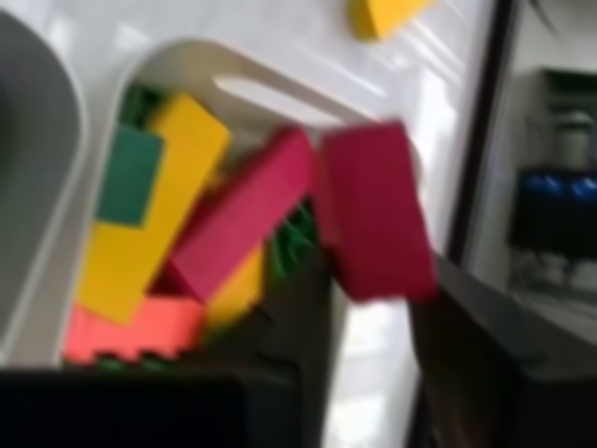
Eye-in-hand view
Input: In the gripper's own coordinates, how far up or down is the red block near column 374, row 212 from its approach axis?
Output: Up by 23 mm
